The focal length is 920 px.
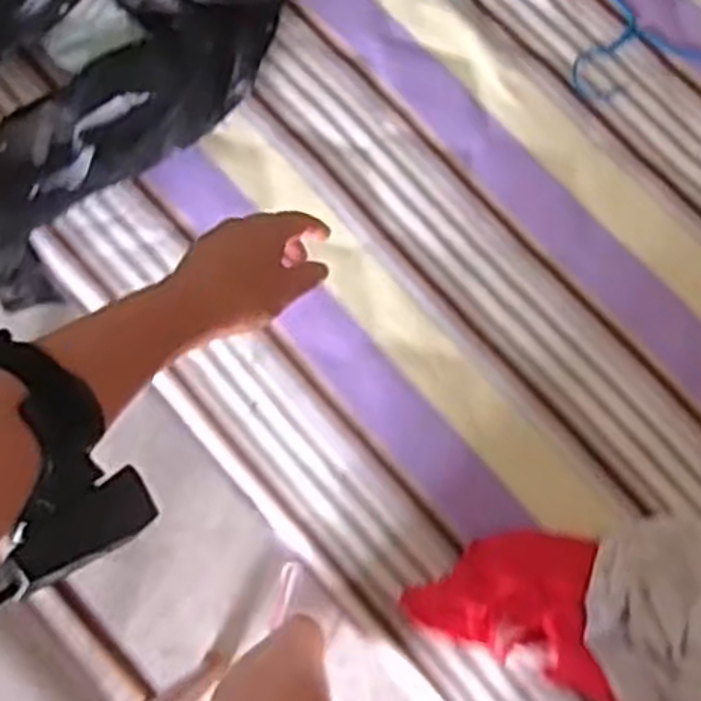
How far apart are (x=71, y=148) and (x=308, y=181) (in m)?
0.244

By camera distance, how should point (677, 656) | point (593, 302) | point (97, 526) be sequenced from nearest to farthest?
point (97, 526)
point (677, 656)
point (593, 302)

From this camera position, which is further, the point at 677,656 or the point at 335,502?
the point at 335,502

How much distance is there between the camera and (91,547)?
0.455 meters

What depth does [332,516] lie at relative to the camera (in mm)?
907

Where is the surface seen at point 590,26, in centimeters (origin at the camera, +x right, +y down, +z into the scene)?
(25.7, -34.7, 93.1)

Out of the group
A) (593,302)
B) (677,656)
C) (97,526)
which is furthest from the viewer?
(593,302)

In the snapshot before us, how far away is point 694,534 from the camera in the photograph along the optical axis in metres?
0.856

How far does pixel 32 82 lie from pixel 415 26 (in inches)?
16.54

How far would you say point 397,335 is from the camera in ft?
2.968

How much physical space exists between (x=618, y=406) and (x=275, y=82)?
482 mm

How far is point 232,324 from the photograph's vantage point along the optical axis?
54.1 cm

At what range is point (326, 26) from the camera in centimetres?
96.1

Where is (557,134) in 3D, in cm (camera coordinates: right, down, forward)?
(21.0, -21.9, 90.1)

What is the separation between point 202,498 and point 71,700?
440 millimetres

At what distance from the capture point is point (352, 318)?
0.919 metres

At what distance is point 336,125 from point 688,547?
53.4 centimetres

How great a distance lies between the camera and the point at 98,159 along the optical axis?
920mm

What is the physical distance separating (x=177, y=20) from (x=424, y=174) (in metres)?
0.297

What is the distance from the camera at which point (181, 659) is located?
133.3 centimetres

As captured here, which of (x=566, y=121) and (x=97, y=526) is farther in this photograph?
(x=566, y=121)

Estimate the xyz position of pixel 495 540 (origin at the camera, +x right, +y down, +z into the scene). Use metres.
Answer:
(0.132, 0.167, 0.851)

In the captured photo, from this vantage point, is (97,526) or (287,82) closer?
(97,526)
